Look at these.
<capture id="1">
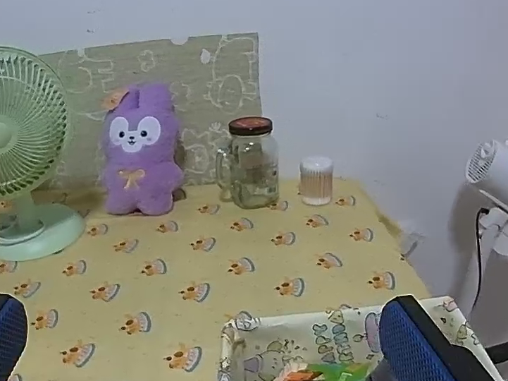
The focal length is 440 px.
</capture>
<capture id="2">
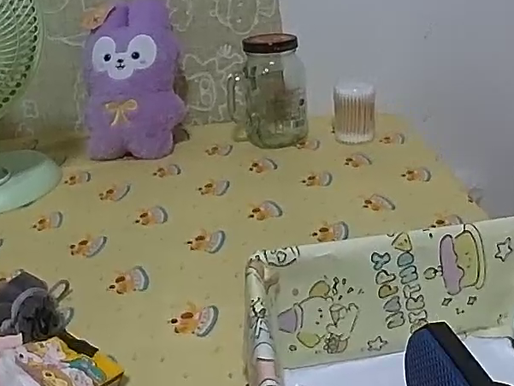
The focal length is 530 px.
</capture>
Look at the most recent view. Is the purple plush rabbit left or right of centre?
Left.
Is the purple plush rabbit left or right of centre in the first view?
Left.
